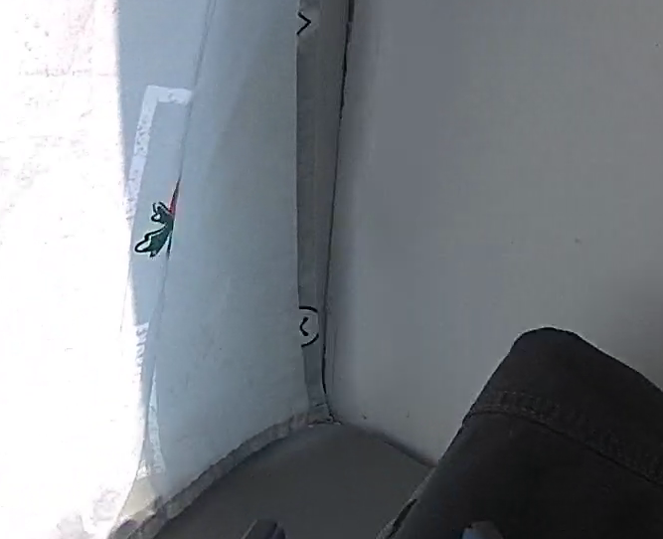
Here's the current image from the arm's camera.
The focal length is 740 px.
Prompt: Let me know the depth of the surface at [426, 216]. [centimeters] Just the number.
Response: 39

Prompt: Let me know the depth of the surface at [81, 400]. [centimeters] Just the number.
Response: 32

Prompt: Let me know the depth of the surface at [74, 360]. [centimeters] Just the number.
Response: 31

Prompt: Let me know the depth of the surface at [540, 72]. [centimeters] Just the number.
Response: 31

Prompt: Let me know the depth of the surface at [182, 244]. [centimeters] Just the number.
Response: 33

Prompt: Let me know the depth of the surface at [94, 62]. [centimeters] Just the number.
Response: 26

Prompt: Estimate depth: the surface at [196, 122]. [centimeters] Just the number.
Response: 31

